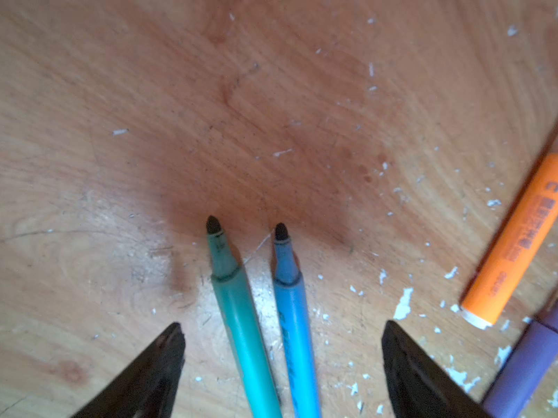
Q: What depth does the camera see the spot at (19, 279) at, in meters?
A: 0.100 m
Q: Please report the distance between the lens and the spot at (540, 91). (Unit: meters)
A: 0.121 m
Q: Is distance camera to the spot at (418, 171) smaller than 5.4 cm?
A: no
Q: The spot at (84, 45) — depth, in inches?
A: 3.3 in
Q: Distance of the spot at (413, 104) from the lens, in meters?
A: 0.111 m
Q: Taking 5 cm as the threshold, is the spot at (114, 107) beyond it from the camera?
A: yes
